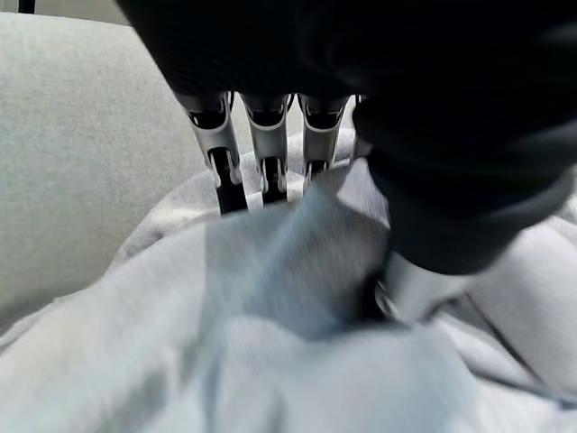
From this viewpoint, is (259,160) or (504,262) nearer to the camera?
(504,262)

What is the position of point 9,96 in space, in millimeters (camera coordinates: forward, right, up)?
(148, -152, 73)

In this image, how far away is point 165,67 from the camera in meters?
0.069

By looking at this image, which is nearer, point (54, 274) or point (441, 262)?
point (441, 262)

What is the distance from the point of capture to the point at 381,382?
86 millimetres

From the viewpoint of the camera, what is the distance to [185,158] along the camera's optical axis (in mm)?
213

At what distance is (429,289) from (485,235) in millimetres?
27

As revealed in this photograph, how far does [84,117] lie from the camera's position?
17.2cm

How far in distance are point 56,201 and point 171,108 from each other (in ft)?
0.315

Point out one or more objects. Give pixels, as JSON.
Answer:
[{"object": "garment", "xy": [271, 343]}]

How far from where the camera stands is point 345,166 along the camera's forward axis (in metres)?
0.104

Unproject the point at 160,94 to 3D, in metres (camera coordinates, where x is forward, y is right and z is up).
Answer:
(0.200, -0.095, 0.098)

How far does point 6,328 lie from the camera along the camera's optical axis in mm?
157

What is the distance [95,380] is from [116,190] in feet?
0.433

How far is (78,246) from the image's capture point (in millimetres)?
181

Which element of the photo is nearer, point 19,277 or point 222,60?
point 222,60

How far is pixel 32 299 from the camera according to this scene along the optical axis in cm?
16.8

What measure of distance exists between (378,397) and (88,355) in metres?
0.099
